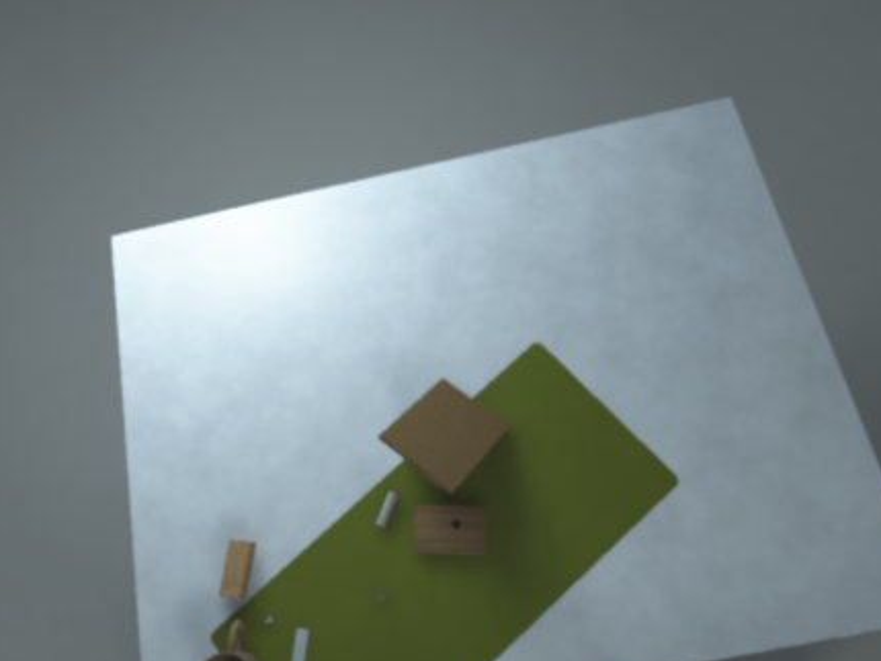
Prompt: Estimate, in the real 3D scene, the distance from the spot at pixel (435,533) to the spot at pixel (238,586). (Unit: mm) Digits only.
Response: 286

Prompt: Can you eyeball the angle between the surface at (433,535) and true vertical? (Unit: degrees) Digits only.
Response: 90

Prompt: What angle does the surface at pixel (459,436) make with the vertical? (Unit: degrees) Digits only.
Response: 50

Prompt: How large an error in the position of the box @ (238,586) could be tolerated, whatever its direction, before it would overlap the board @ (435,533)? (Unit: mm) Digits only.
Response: 234

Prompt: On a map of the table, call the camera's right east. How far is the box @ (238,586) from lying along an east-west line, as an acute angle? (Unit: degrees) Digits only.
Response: 83

